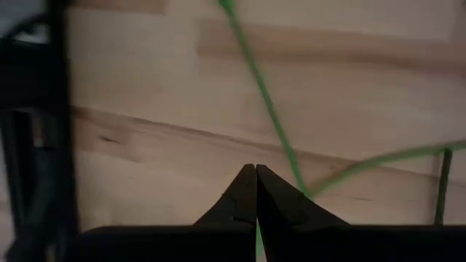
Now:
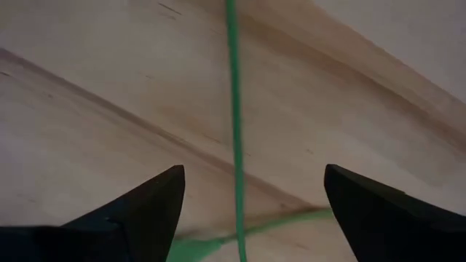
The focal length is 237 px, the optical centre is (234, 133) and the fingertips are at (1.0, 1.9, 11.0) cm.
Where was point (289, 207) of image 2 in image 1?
[337, 167]
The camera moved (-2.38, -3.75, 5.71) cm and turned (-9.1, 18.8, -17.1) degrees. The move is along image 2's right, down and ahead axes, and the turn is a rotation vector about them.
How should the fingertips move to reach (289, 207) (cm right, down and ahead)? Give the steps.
Match in image 1: (337, 167)
Lens distortion: small
With the camera's turn undone = (337, 167) rotated by (9.1, -18.8, 17.1) degrees = (246, 143)
Disparity in y = 143 - 207 = -64 px
Pixels from centre = 143 - 133 = 10 px
Depth = (focal length × move down - pixels from centre × move ahead) / disparity = (237 × (-3.75) - 10 × 5.71) / (-64) = (-888.75 - 57.1) / (-64) = -945.85 / (-64) = 14.8 cm
Right of the camera = (x - centre x) × depth / focal length = (289 - 234) × 14.8 / 237 = 3.4 cm
Down from the camera = (y - centre y) × depth / focal length = (207 - 133) × 14.8 / 237 = 4.6 cm
From the fingertips = (right, down, depth) - fingertips = (3.4, 4.6, 14.8) - (1.0, 1.9, 11.0) = (2.4, 2.7, 3.8) cm
Between the fingers? no
